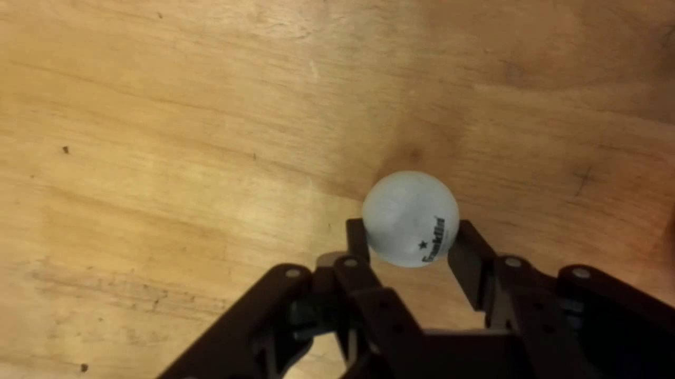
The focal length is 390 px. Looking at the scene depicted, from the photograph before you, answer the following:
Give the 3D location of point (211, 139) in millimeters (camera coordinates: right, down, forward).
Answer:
(-72, -29, 216)

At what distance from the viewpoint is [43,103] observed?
0.715 ft

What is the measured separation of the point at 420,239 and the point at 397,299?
6.0 cm

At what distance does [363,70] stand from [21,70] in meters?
0.189

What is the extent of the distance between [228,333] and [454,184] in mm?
155

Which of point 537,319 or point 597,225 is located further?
point 597,225

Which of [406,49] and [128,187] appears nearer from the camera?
[406,49]

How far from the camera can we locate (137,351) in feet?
0.813

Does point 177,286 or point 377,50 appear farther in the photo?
point 177,286

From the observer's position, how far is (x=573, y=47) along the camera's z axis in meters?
0.195

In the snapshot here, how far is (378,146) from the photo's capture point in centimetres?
21.1

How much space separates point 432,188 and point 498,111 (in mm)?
74

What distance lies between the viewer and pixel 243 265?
23.1 cm

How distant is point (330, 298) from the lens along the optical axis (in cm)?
11.7

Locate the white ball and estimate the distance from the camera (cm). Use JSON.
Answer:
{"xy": [405, 210], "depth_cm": 15.7}

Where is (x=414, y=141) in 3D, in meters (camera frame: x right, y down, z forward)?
(0.041, -0.027, 0.210)

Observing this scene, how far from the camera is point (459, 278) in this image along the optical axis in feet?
0.515

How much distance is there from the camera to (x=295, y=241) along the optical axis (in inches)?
8.87
